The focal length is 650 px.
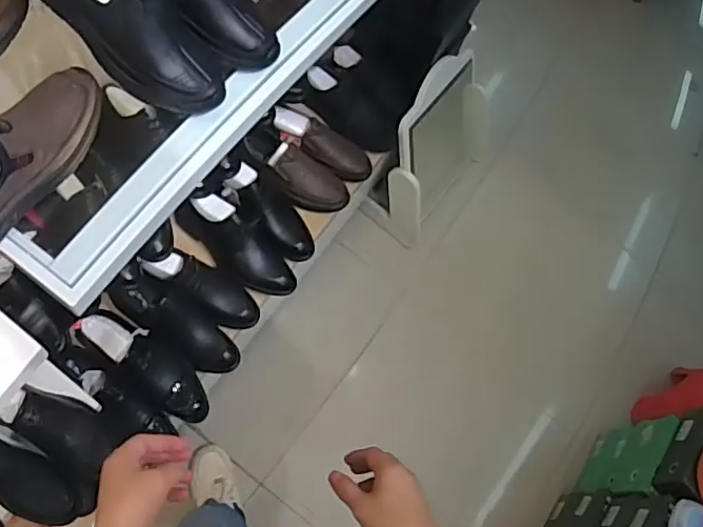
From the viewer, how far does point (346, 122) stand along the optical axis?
1.33 metres

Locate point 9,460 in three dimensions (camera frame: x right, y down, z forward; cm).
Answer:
(-46.9, 27.0, 77.9)

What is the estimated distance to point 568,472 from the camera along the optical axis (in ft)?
4.95

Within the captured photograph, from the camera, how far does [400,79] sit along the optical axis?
140.1 centimetres

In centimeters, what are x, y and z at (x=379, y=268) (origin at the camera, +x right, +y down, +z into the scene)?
(7.2, 1.2, 165.8)

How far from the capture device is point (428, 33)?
1200mm

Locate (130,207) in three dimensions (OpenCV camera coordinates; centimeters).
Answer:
(-23.1, -6.3, 66.1)

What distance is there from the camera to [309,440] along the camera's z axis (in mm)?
1475

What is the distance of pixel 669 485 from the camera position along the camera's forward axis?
114.9cm

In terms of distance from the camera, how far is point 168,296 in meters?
1.11

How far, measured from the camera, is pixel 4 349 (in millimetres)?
561

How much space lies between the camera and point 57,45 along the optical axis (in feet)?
3.00
